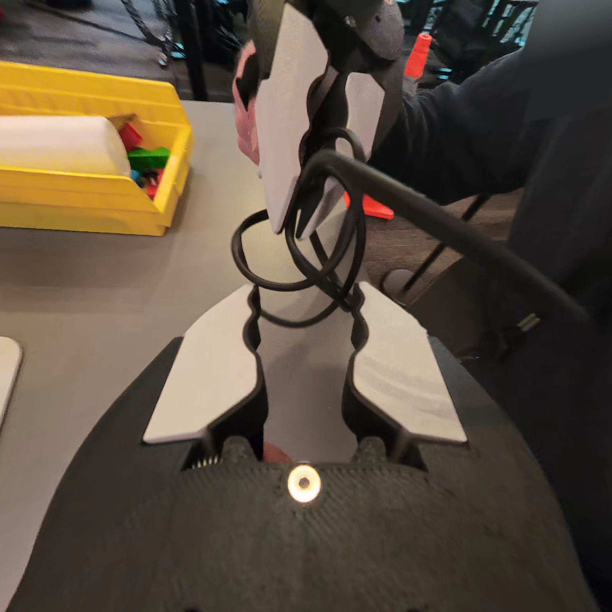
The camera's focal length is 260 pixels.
1. whats closer to the camera pixel [529, 387] or pixel [217, 26]
Pixel [529, 387] is nearer.
2. Which is nearest the camera out of pixel [99, 138] and pixel [501, 76]?
pixel [501, 76]
3. How far off is pixel [392, 164] from whoever took this picture? (Unit: mm)
The camera is 296 mm from pixel [392, 164].
4. Distance of pixel [129, 61] from the lens? (Unit: mm)
1982 mm.
